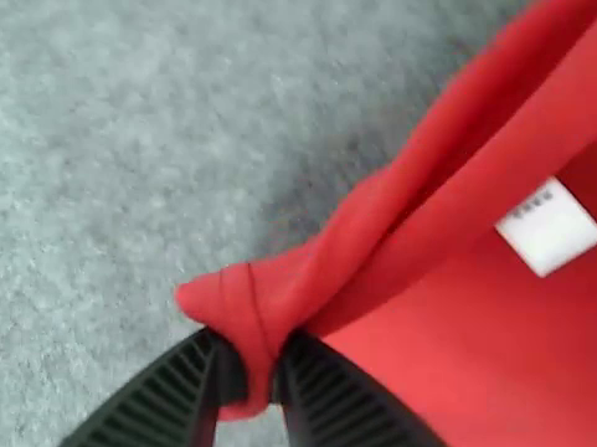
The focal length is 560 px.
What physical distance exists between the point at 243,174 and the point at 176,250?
4.1 cm

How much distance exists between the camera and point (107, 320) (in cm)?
23.0

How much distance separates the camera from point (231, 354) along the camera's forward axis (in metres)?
0.122

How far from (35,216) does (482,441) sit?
0.652 ft

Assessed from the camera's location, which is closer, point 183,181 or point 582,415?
point 582,415

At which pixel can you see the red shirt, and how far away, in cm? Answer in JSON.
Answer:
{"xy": [485, 347], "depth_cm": 17.3}

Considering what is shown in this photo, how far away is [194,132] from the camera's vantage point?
224 mm

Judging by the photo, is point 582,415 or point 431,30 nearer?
point 582,415

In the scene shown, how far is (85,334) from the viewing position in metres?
0.233

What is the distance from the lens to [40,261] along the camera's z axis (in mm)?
242

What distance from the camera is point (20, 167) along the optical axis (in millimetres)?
248

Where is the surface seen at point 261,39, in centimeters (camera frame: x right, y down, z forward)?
(-1.4, -7.1, 21.8)

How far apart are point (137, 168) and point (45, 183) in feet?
0.152

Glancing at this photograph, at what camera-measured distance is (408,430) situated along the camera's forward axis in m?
0.091

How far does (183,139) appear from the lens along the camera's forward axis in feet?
0.738

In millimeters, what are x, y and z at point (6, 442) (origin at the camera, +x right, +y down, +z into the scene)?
(-129, 97, 244)

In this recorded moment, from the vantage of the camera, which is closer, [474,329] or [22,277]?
[474,329]

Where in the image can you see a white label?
(547, 225)
